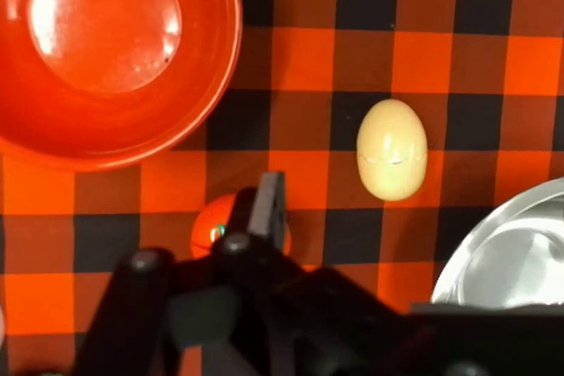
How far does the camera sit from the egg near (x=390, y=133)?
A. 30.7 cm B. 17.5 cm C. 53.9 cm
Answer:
A
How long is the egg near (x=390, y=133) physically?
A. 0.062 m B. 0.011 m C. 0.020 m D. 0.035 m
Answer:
A
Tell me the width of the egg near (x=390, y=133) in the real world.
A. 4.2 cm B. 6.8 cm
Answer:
A
